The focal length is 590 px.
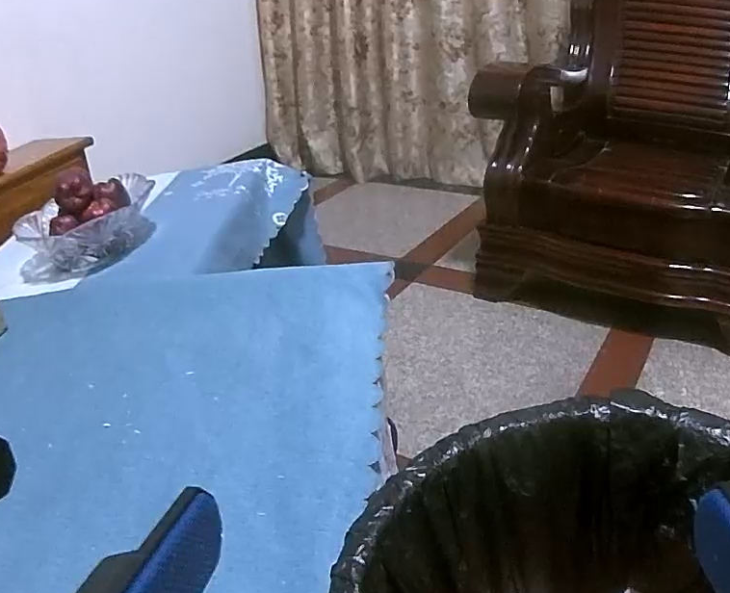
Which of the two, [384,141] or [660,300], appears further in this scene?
[384,141]

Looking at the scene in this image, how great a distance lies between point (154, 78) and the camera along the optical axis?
7.438ft

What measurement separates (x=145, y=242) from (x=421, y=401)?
2.238 feet

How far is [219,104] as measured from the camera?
2615mm

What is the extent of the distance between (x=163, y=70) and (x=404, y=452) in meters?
1.954

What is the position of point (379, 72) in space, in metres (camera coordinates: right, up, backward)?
(0.043, 0.973, -2.455)

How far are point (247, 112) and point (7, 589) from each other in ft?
8.754

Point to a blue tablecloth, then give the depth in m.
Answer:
(150,397), 0.584 m

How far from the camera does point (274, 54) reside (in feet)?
8.909

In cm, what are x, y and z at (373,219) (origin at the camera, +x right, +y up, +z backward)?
(2.9, 29.8, -227.3)

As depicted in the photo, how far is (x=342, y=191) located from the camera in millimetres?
2629

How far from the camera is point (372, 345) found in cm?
61.6

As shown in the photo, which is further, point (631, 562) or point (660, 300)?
point (660, 300)

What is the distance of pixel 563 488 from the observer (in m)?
0.439

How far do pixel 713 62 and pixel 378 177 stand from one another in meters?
1.562

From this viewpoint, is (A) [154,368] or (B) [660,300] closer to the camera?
(A) [154,368]

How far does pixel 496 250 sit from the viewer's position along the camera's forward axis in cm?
154.7

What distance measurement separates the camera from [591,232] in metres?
1.367
